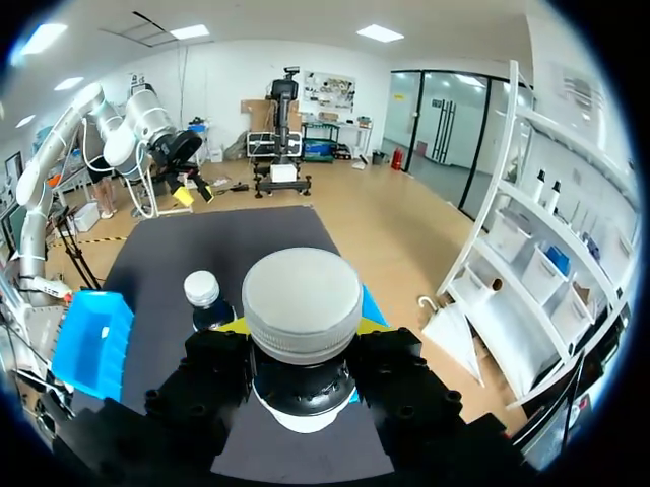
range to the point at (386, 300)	1.45 meters.
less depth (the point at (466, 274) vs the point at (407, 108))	The point at (466, 274).
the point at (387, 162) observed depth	4.43 meters.
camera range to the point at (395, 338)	0.08 meters.
